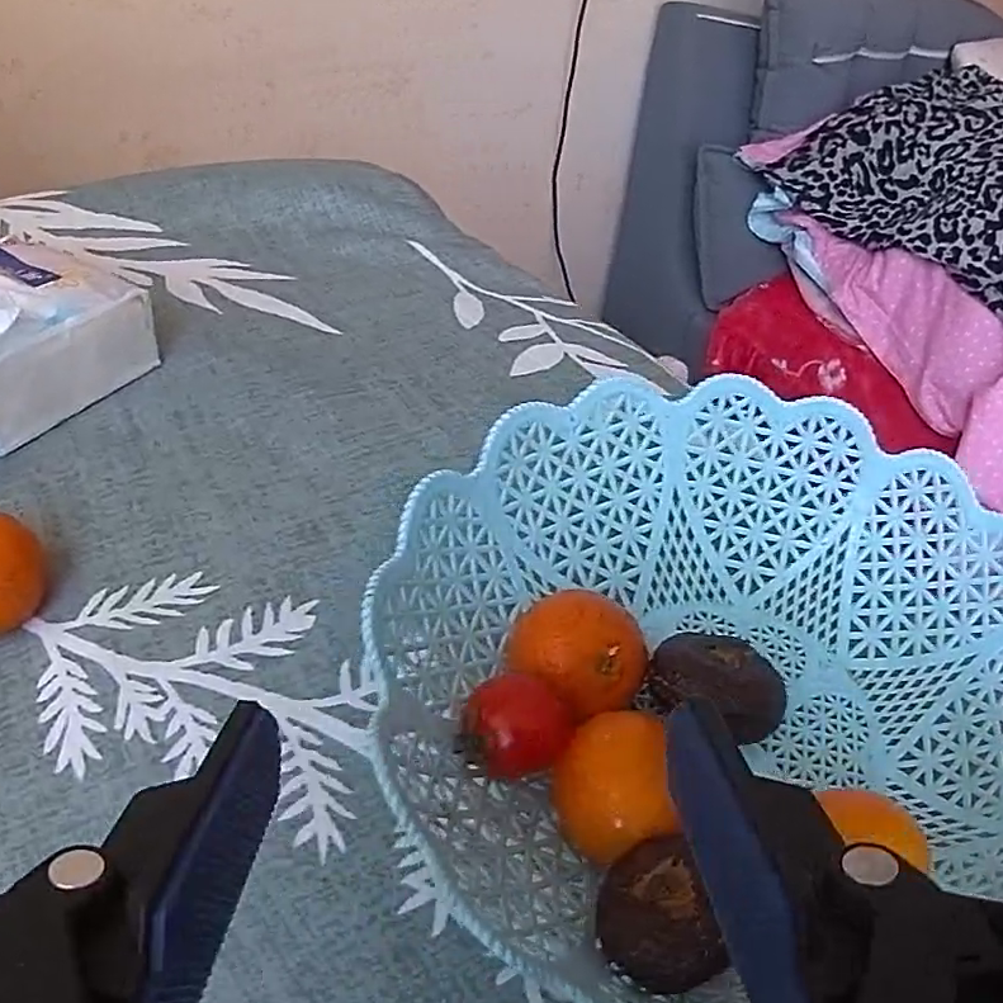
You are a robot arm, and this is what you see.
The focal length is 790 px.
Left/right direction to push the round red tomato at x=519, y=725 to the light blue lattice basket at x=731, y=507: right.
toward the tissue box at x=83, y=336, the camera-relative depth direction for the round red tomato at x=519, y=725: farther
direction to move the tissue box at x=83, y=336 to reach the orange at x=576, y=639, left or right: right
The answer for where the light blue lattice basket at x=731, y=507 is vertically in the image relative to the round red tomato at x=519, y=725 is up.
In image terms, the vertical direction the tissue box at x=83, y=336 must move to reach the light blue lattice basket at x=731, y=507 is down.
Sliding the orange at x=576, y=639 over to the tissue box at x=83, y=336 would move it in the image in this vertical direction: up.
